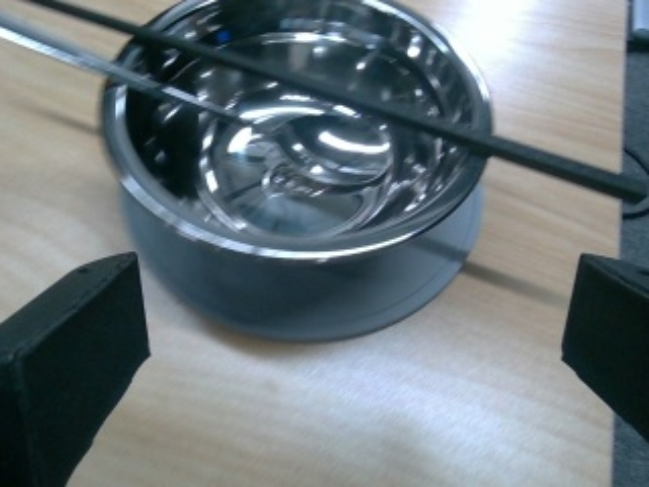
1. How do the bowl seen at (301, 153) and the point at (503, 404) compare, which is closer to the camera? Use a full sentence.
Of the bowl seen at (301, 153) and the point at (503, 404), the lower depth value goes to the point at (503, 404).
2. Need depth of the silvery rod seen at (88, 61) from the camera. In metres, please. Use a full sentence.
From the lens, the silvery rod seen at (88, 61) is about 0.144 metres away.
3. depth of the thin black rod seen at (372, 100)
In metres, please. Use a full sentence.
The thin black rod seen at (372, 100) is at a depth of 0.149 metres.
4. Of the point at (516, 445) and the point at (437, 90), which is a longer way from the camera? Use a full sentence.
Comparing how far the point at (516, 445) and the point at (437, 90) are from the camera, the farther is the point at (437, 90).
5. How far is the grey saucer seen at (437, 274) from me, looking through this camera in metres? Use a full sentence.
Judging by eye, the grey saucer seen at (437, 274) is 0.176 metres from the camera.
6. The point at (272, 441): less than 0.1 metres from camera?
No
7. Between the bowl seen at (301, 153) and the grey saucer seen at (437, 274), what's the distance in metres? Use a full sentence.
A straight line from the bowl seen at (301, 153) to the grey saucer seen at (437, 274) would be 0.075 metres long.
8. What depth does the camera see the point at (116, 195) at in metres? Use a full sentence.
The camera's distance to the point at (116, 195) comes out to 0.188 metres.
